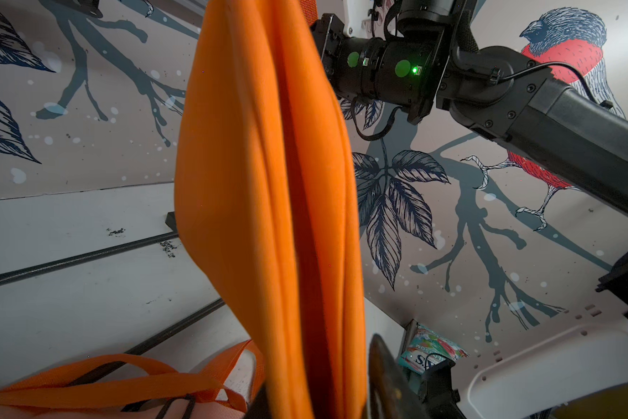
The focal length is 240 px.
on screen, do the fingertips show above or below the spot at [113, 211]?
below

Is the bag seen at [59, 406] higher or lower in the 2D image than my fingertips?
lower

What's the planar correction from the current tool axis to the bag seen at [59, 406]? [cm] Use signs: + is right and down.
-26.0, 17.2

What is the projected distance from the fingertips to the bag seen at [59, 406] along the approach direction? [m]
0.062

